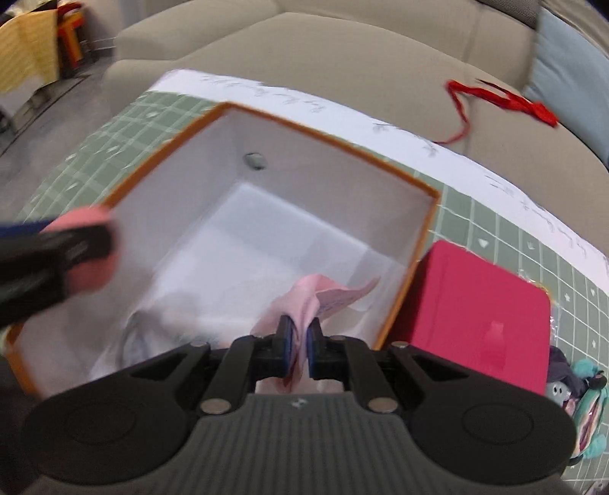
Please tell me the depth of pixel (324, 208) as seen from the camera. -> roughly 284 millimeters
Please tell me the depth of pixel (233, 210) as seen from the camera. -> roughly 306 millimeters
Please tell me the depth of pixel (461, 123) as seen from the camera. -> roughly 463 millimeters
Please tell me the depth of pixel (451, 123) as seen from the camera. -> roughly 459 millimeters
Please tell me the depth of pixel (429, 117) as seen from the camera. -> roughly 454 millimeters
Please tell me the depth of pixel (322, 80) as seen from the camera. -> roughly 478 millimeters
